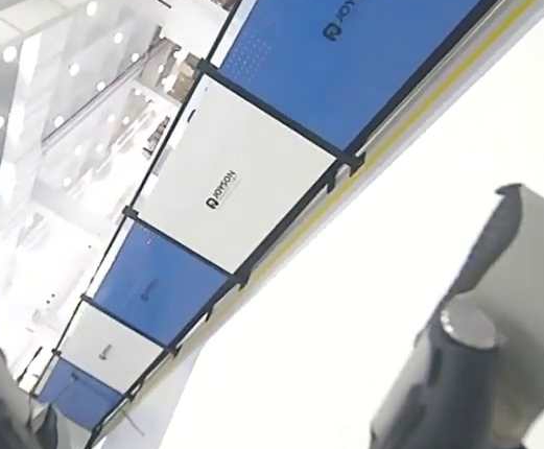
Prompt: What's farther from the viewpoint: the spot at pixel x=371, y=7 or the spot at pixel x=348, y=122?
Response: the spot at pixel x=348, y=122

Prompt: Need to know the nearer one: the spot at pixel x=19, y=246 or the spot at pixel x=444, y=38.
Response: the spot at pixel x=444, y=38

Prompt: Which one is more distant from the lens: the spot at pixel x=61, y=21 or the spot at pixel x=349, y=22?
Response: the spot at pixel x=61, y=21

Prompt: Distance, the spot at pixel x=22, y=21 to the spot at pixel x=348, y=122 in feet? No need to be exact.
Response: 19 feet

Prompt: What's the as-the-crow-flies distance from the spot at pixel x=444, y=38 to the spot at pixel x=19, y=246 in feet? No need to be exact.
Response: 23 feet

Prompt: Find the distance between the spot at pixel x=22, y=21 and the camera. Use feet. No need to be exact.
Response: 20 feet

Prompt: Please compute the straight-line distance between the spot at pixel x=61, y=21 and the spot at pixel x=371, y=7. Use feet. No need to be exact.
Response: 20 feet

